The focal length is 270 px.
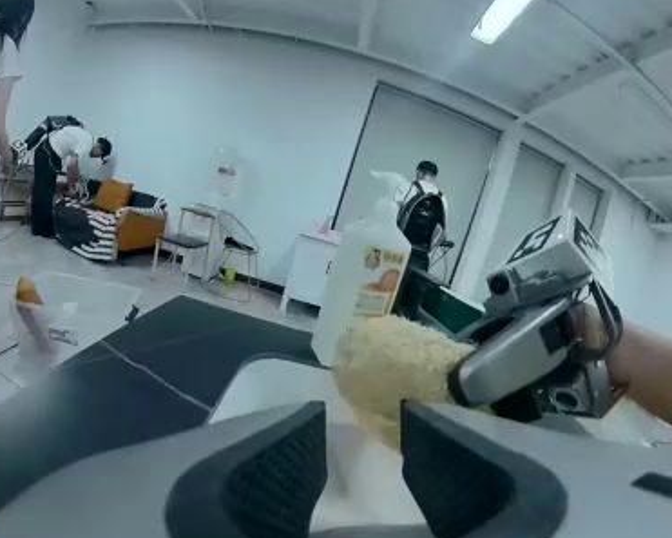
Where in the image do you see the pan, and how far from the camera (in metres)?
(357,495), 0.315 metres

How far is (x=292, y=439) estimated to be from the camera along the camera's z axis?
0.273 feet

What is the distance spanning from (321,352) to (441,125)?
314.8cm

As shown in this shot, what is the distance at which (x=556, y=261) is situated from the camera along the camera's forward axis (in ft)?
0.544

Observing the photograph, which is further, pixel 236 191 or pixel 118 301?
pixel 236 191

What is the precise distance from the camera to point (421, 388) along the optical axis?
0.127 meters

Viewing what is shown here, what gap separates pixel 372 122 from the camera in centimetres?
274.8

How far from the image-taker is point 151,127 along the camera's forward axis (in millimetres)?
2642

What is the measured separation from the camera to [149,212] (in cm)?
258.6

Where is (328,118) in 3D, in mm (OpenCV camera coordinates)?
(-93, -1584, 2675)

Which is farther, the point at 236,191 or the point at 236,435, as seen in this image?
the point at 236,191

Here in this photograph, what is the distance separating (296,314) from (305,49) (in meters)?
2.808

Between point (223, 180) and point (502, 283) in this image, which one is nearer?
point (502, 283)

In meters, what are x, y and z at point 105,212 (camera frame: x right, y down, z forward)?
(-2.502, -0.605, 2.494)

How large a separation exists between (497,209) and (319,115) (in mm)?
2196

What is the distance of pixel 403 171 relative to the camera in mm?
2847

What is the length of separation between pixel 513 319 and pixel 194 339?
407 millimetres

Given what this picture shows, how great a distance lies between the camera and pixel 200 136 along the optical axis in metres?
2.675
